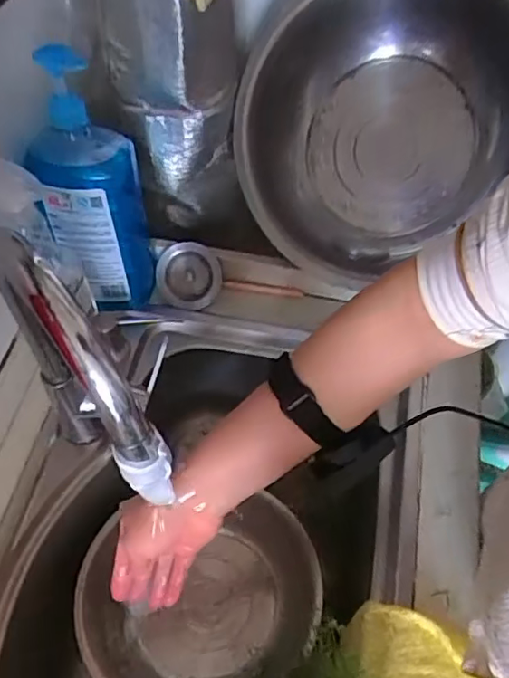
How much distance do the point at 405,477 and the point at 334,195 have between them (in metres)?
0.39

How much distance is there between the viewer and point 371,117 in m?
0.79

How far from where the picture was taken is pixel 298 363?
429 mm

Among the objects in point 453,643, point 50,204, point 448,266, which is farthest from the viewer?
point 50,204

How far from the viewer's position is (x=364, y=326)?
417 mm

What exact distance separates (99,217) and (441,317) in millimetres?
392

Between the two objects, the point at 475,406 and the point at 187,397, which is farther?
the point at 187,397

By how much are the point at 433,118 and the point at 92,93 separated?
0.44 m

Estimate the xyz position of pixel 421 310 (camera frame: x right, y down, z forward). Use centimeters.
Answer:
(12.1, -2.0, 41.0)

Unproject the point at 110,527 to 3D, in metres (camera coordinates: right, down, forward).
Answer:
(-0.167, 0.219, 0.644)

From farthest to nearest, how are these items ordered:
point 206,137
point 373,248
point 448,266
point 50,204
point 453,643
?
point 373,248
point 206,137
point 50,204
point 453,643
point 448,266

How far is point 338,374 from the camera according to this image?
42.2cm

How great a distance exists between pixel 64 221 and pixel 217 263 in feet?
0.65

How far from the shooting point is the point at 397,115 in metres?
0.79

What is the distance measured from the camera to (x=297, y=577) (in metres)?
0.69

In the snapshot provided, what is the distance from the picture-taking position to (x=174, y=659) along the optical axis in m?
0.66

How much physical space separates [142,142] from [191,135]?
0.06 metres

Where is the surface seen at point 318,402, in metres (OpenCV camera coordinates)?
(0.049, 0.049, 0.426)

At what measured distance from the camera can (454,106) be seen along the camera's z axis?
775mm

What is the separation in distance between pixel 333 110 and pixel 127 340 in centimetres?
40.7

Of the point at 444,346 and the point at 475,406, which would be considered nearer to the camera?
the point at 444,346

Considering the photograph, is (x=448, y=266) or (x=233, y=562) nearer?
(x=448, y=266)

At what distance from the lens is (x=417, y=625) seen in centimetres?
51.7
